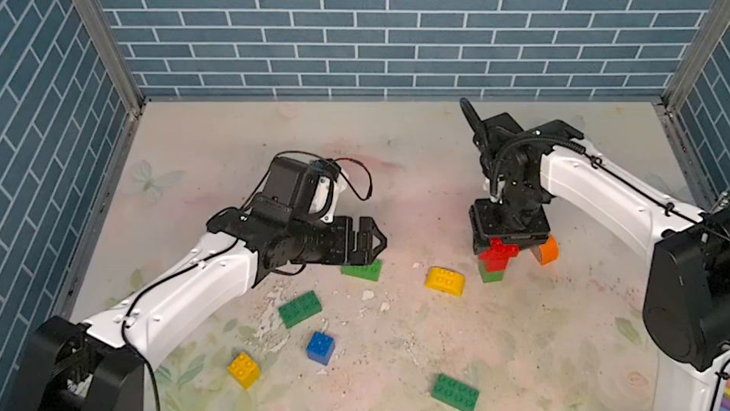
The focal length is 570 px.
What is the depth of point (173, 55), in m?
1.180
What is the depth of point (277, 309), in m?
0.923
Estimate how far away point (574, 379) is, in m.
0.861
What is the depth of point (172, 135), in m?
1.183
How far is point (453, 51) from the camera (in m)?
1.174
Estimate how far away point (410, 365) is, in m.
0.877
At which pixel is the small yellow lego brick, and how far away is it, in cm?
(247, 372), 83.3 cm
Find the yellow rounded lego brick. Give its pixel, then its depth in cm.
(439, 278), 95.0 cm
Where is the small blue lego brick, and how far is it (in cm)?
(321, 347), 85.6 cm
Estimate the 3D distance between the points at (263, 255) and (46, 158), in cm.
56.5
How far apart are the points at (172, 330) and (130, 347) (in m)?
0.052
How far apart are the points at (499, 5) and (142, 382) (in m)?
0.893
